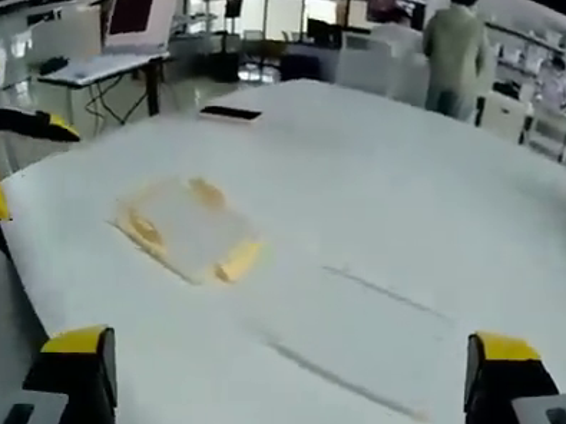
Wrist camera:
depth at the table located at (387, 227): 0.38 meters
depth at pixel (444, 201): 0.44 meters
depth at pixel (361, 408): 0.19 meters
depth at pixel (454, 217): 0.41 meters
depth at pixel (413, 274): 0.31 meters
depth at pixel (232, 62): 4.59 meters
